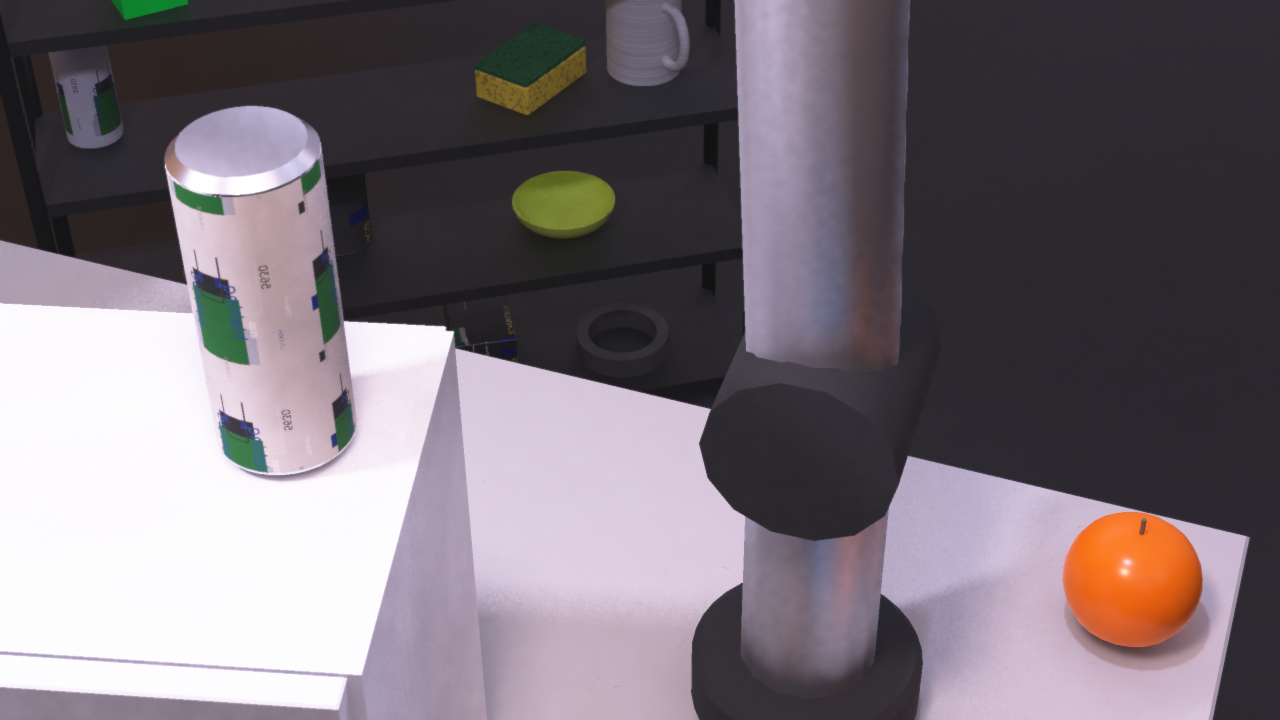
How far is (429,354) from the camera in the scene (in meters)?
0.80

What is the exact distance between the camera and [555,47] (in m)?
1.98

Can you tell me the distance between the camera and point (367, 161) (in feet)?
6.22

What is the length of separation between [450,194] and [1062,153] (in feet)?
2.55

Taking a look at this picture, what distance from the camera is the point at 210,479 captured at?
2.454 ft

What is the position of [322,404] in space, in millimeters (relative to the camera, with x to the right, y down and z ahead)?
(-116, 16, 732)

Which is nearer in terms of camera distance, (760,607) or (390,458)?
(390,458)

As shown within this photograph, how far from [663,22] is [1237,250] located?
32.60 inches

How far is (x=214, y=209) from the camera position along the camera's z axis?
669 mm

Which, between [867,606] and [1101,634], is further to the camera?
[1101,634]

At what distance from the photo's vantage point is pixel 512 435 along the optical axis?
1.18 meters

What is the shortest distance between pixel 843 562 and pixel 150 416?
0.33m

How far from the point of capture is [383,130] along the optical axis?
193.6cm

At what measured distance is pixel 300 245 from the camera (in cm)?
68.7

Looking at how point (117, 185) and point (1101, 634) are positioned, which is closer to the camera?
point (1101, 634)

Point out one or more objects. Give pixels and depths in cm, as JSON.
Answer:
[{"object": "can", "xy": [263, 287], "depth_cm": 68.9}]

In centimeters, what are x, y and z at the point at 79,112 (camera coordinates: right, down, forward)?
(-52.8, -23.3, 188.1)

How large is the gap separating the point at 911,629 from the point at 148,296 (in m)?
0.56
